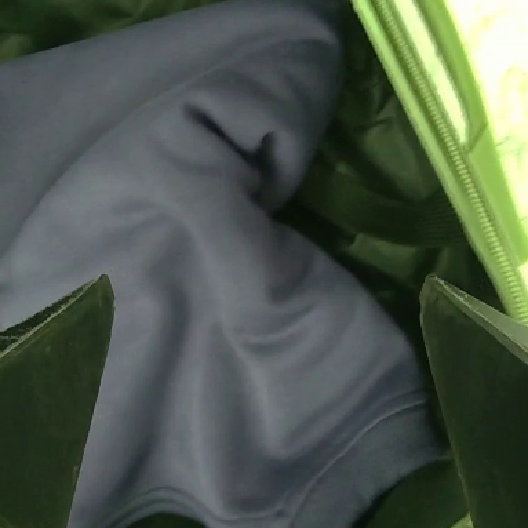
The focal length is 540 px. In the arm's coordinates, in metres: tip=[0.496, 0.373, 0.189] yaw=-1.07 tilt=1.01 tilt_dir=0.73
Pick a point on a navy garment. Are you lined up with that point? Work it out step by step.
Navy garment: pixel (133, 155)
Where the gripper would land if lowered vertically: (354, 285)
Error right in the image ≈ -0.097 m
Error up in the image ≈ 0.064 m
Image right, in the arm's axes = (cos(yaw), sin(yaw)) = (cos(-1.07), sin(-1.07)) = (0.480, -0.877)
Image up, in the arm's axes = (-sin(yaw), cos(yaw)) = (0.877, 0.480)
Move = error right × image right + error up × image up = -0.097 × (0.480, -0.877) + 0.064 × (0.877, 0.480) = (0.010, 0.116) m
Goal = tip + move = (0.496, 0.373) + (0.010, 0.116) = (0.506, 0.489) m
Length of the move = √(0.010² + 0.116²) = 0.116 m
Lined up (within 0.02 m)? 0.116 ≥ 0.02, so no
